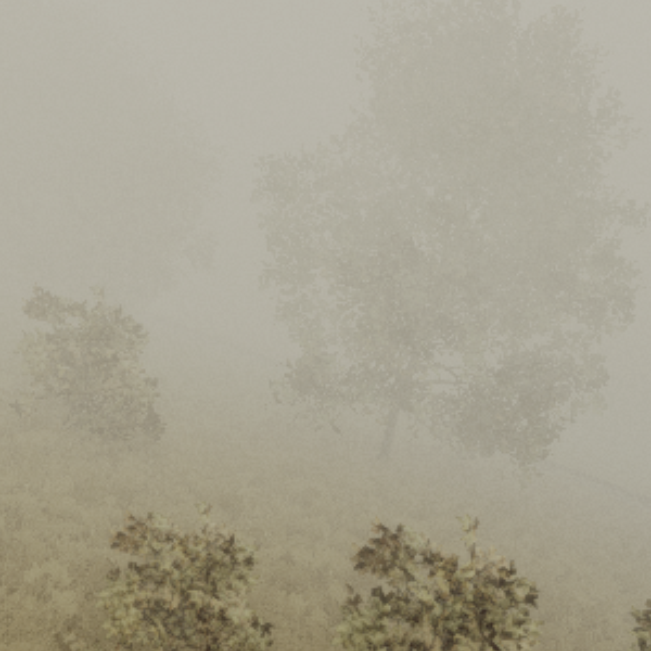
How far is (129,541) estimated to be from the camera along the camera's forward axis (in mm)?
7735

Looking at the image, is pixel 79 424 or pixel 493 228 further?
pixel 493 228

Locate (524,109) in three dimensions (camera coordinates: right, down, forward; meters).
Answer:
(6.64, -7.06, 22.84)

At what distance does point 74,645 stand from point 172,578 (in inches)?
59.6

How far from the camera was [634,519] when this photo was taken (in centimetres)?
3140

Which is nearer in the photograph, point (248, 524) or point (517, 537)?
point (248, 524)

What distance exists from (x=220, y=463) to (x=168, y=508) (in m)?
4.92

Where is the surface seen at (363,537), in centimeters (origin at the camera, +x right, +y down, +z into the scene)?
(93, 495, 1582)

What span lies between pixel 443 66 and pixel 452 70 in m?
0.43

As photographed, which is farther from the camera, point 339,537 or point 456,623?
point 339,537

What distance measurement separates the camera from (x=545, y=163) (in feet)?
80.5

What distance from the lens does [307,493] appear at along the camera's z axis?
17.3 metres

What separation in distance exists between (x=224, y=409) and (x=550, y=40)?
16.5m

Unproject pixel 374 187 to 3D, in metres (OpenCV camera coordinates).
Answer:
(2.37, -6.16, 31.93)

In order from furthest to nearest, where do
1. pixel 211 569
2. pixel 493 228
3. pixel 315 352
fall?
pixel 493 228
pixel 315 352
pixel 211 569

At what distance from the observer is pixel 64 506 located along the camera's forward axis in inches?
459

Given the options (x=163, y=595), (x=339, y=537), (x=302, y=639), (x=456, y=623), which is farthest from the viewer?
(x=339, y=537)

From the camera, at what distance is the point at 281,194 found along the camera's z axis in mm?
25710

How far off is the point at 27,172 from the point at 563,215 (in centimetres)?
2831
